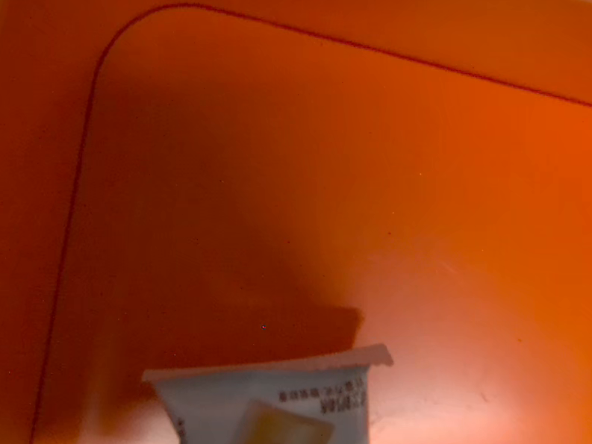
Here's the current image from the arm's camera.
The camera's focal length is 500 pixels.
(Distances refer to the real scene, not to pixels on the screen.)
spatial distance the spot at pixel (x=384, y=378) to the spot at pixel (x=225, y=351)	0.041m.
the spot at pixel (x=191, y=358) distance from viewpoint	0.123m.
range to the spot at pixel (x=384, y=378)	0.130m.
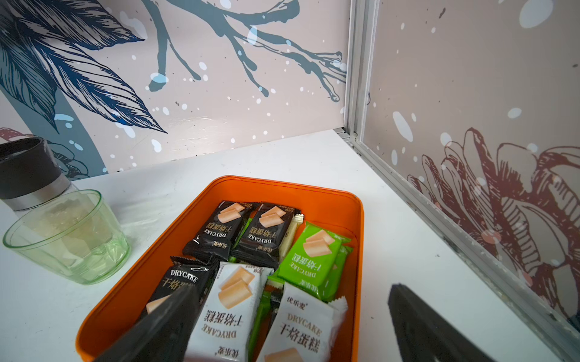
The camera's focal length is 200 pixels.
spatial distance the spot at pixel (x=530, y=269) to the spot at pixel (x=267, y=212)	0.303m.
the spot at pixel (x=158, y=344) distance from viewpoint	0.071m.
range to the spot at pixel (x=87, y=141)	0.424m.
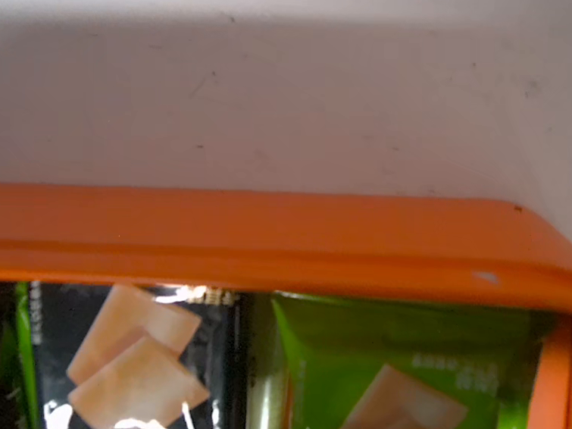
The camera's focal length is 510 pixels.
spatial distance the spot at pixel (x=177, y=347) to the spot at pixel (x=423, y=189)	0.063m.
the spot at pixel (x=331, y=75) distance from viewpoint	0.120m.
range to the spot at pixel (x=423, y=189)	0.120m.
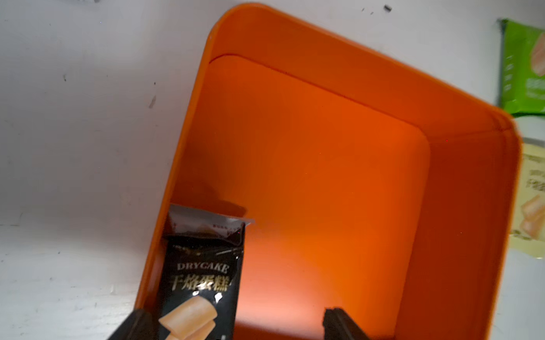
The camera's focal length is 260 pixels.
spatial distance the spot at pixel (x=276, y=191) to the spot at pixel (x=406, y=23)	0.160m.
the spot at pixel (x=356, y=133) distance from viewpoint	0.199m.
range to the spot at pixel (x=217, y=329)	0.134m.
